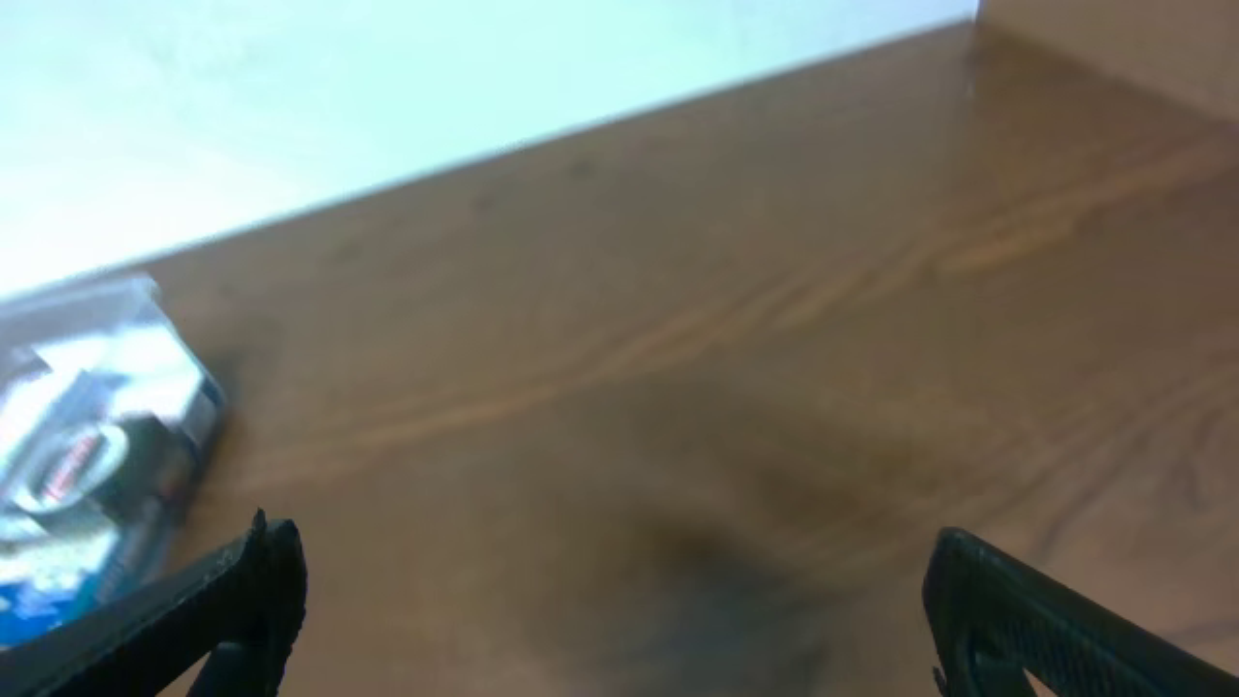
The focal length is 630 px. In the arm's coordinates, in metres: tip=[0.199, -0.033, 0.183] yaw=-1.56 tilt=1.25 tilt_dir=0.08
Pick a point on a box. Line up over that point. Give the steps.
Box: pixel (109, 393)
Where the gripper would land: below the picture
Offset right in the picture ≈ -0.356 m
Offset up in the picture ≈ 0.218 m
Picture right, in the arm's axes = (cos(yaw), sin(yaw)) = (cos(-1.56), sin(-1.56)) = (0.011, -1.000)
Picture up, in the arm's axes = (-sin(yaw), cos(yaw)) = (1.000, 0.011)
Move = offset right * picture right + offset up * picture up = -0.356 * (0.011, -1.000) + 0.218 * (1.000, 0.011) = (0.214, 0.358) m
Target = tip + move = (0.199, -0.033) + (0.214, 0.358) = (0.413, 0.325) m
Length of the move = sqrt(0.214^2 + 0.358^2) = 0.417 m
Lined up before moving (within 0.02 m)? 0.417 >= 0.02, so no
